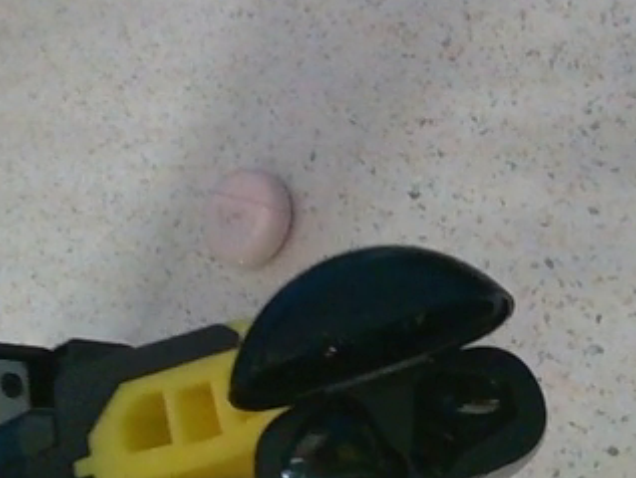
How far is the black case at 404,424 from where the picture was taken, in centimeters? 12.6 centimeters
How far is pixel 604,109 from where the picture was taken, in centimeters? 30.9 centimeters
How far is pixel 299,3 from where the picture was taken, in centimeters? 42.4 centimeters
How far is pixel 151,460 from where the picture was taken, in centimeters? 14.5 centimeters
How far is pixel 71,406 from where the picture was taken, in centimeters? 15.4 centimeters
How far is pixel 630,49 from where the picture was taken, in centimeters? 30.9 centimeters
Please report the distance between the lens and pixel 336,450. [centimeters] 12.4 centimeters
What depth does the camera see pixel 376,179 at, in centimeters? 36.8 centimeters
